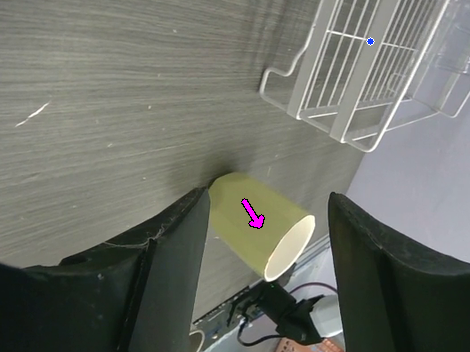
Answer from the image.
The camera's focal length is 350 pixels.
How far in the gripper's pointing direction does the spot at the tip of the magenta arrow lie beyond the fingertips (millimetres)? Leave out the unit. 84
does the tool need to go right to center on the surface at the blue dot Yes.
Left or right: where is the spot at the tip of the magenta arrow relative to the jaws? left
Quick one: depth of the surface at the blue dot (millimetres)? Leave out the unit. 288
